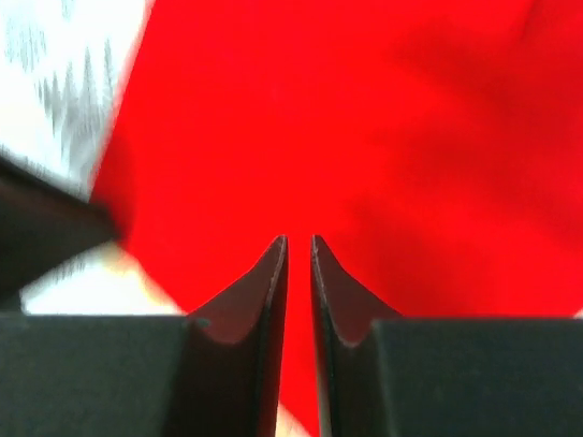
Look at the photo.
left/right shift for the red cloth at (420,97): 52 millimetres to the right.
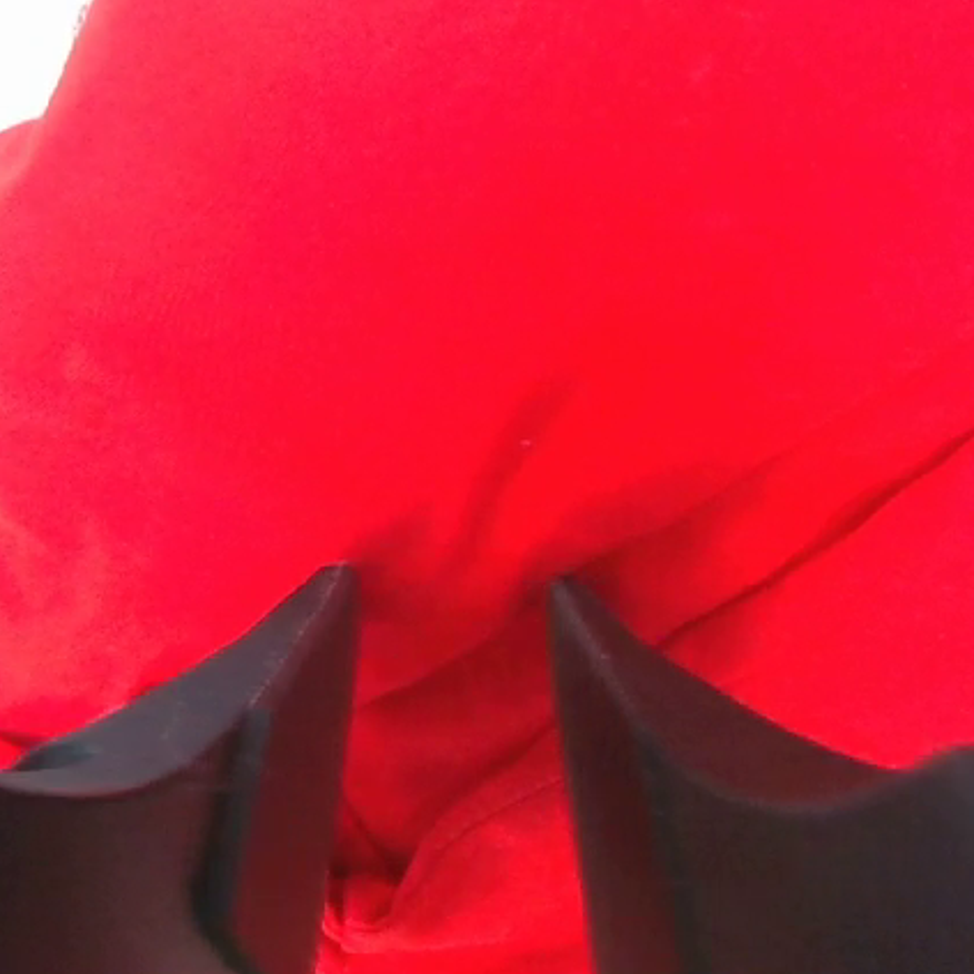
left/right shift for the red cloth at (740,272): 39 millimetres to the right.
